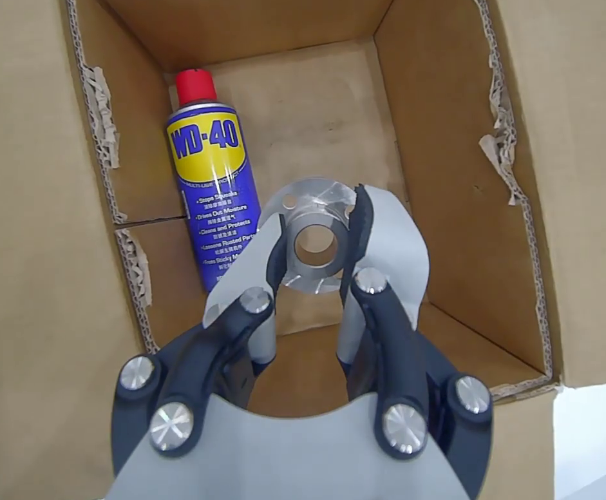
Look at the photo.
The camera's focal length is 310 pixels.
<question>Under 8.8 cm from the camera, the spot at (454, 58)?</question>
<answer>No.</answer>
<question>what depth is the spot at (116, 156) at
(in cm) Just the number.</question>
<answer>16.3</answer>
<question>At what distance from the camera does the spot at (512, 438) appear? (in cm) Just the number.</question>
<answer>19.1</answer>
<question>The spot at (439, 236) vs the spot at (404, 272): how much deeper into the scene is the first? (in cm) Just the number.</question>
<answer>18.8</answer>
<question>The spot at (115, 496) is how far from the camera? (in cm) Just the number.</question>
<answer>5.4</answer>
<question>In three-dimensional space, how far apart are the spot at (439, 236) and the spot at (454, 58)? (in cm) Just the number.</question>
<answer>15.3</answer>
